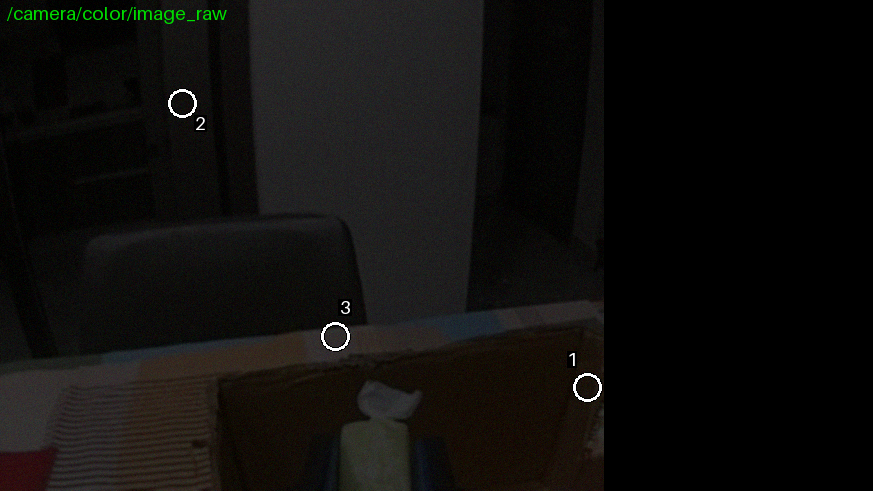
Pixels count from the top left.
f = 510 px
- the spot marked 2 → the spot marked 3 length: 3 feet
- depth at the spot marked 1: 1 foot
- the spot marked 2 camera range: 5 feet
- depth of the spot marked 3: 2 feet
